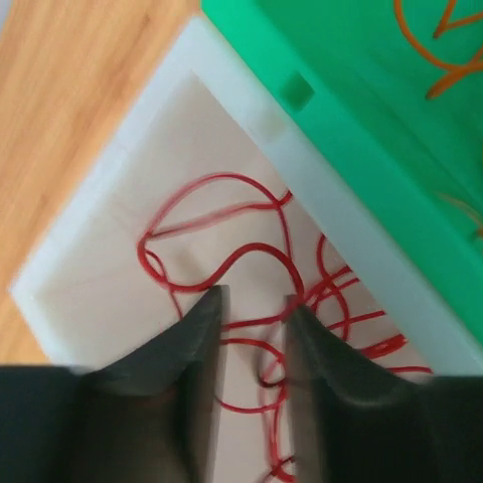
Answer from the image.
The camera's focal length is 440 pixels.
The green plastic bin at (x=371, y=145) closer than 100 millimeters to the fingertips?
[A] Yes
[B] No
A
